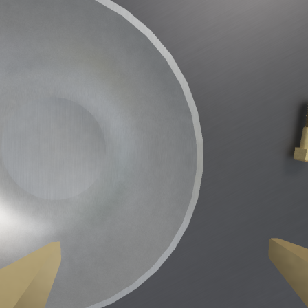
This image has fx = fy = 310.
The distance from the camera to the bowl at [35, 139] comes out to 18.0 cm.
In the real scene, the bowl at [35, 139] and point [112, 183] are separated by 5.3 cm, point to point.
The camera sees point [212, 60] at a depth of 19.1 cm.
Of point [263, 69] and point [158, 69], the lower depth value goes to point [158, 69].
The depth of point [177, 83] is 13.9 cm.
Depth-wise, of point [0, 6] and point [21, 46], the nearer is point [0, 6].
